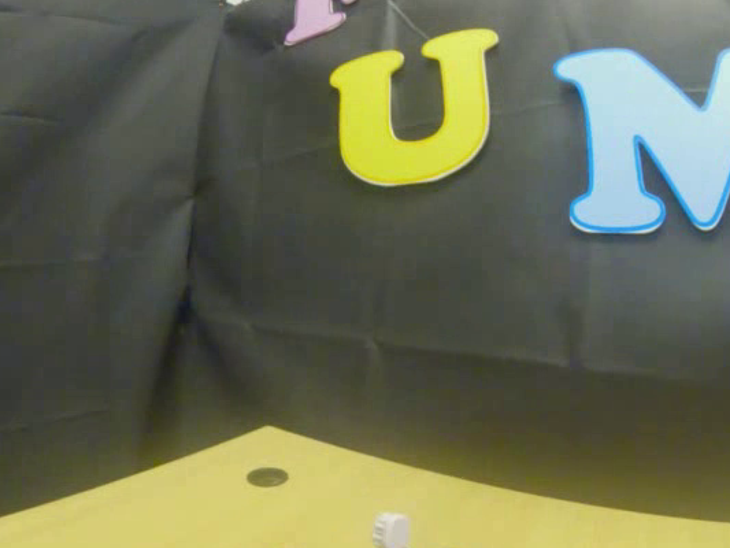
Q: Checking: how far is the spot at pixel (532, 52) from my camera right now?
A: around 53.4 cm
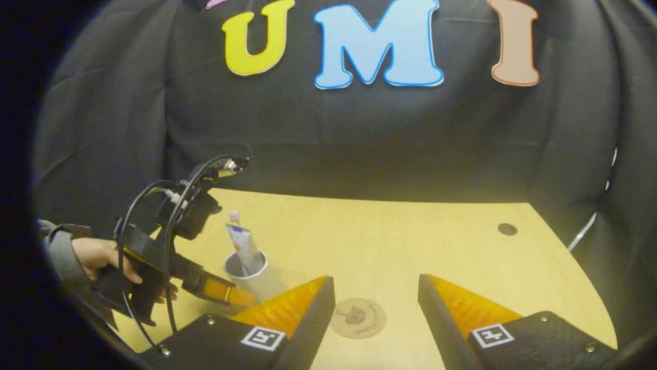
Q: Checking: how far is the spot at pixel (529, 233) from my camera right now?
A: around 39.7 cm
